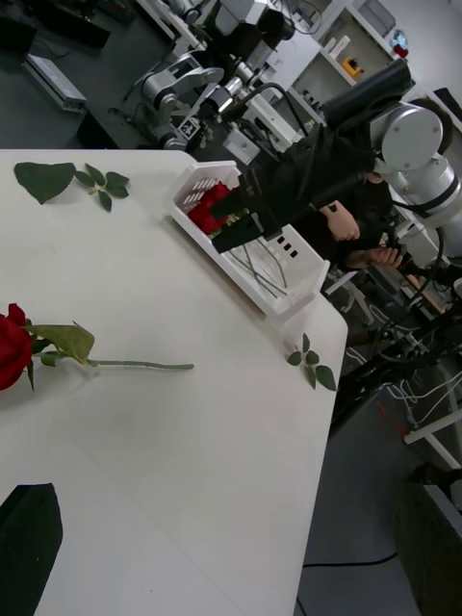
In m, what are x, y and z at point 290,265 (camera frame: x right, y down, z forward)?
(0.160, -0.112, 0.986)

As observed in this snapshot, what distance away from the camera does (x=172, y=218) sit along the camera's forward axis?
80.7 centimetres

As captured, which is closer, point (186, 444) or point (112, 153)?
point (186, 444)

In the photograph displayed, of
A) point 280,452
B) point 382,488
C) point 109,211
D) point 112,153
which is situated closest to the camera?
point 280,452

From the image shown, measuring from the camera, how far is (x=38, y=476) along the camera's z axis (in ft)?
1.106

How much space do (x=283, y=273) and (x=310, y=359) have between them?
26.9cm

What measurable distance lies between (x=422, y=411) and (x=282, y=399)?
9.735ft

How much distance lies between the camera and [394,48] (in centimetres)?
442.9

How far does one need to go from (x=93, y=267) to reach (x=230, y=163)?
509 mm

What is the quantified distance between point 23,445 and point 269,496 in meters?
0.320

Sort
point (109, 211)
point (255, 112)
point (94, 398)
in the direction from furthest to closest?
point (255, 112), point (109, 211), point (94, 398)

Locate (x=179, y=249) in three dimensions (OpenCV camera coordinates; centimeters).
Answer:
(-9.7, -11.6, 74.7)

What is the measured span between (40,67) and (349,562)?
316.4cm

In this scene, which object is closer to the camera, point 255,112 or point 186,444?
point 186,444

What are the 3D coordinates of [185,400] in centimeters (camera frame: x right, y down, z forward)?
(-5.9, 12.6, 51.1)

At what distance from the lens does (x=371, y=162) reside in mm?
426

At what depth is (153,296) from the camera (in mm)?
605

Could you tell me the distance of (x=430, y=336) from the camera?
1167 millimetres

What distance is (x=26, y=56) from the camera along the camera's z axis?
7.651 feet

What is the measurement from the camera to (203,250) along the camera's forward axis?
0.811 meters

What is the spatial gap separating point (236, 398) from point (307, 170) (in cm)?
34.4

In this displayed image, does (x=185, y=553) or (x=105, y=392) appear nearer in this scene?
(x=185, y=553)

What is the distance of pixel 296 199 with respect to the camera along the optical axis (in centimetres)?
45.0
